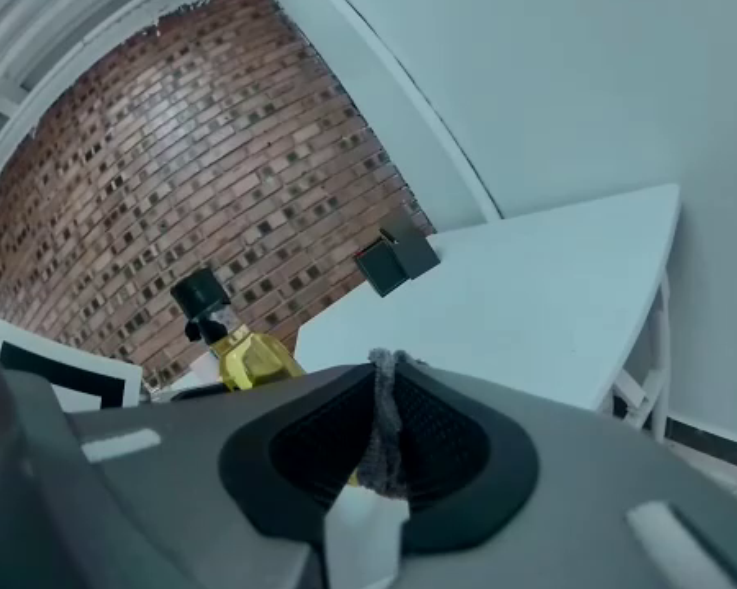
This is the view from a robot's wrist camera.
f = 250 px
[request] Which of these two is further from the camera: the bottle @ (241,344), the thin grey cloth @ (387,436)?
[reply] the bottle
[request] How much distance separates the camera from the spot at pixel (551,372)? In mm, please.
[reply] 156 millimetres
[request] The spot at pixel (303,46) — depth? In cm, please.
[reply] 69 centimetres
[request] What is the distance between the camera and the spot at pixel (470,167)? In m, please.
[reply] 0.50 metres
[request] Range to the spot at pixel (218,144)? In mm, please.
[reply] 737 millimetres
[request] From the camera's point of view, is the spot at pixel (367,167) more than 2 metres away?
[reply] no
